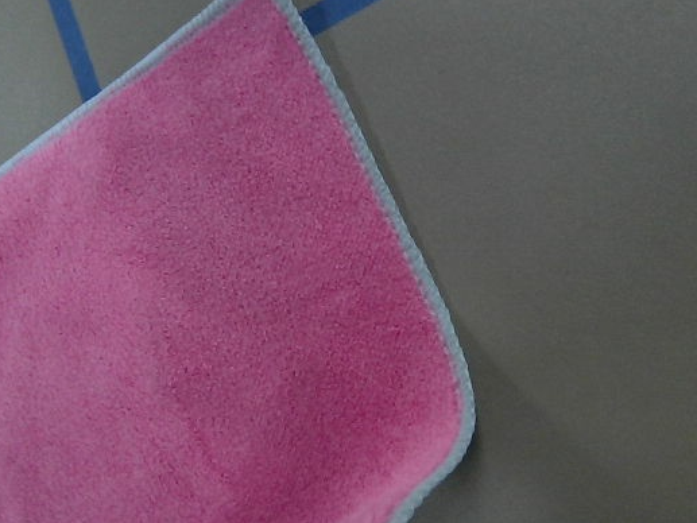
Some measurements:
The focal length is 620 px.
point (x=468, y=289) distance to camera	20.3 cm
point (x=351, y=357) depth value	21.5 cm
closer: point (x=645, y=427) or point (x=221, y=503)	point (x=645, y=427)
